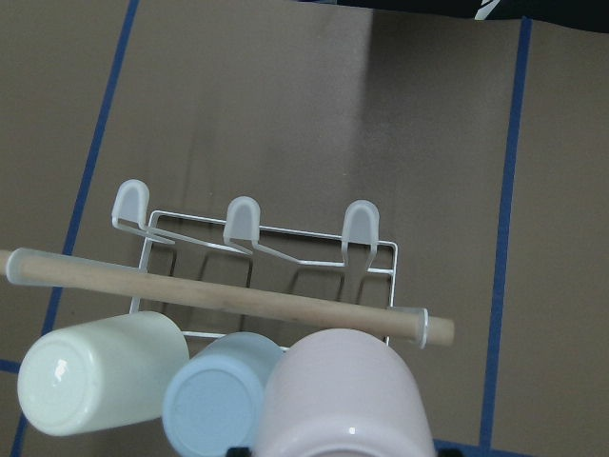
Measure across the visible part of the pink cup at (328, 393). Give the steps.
True size ≈ 5.6 cm
Edges: (265, 393), (419, 393)
Size in the image = 419 − 265 = 154 px
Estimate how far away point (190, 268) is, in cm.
40.8
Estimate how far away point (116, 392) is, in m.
0.24
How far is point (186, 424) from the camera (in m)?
0.23
